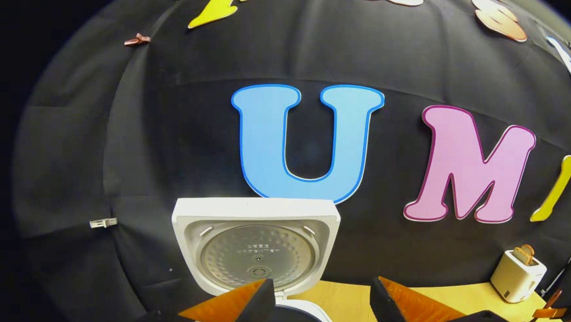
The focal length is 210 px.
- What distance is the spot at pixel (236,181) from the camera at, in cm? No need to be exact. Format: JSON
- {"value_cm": 53}
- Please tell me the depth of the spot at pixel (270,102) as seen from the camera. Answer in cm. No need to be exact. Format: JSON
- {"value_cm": 47}
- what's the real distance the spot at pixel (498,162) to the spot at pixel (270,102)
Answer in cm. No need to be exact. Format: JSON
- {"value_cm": 56}
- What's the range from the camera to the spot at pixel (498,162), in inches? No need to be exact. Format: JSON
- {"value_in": 12}
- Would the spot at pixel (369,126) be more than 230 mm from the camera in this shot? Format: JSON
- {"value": true}
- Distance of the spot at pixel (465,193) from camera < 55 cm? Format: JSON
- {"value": true}
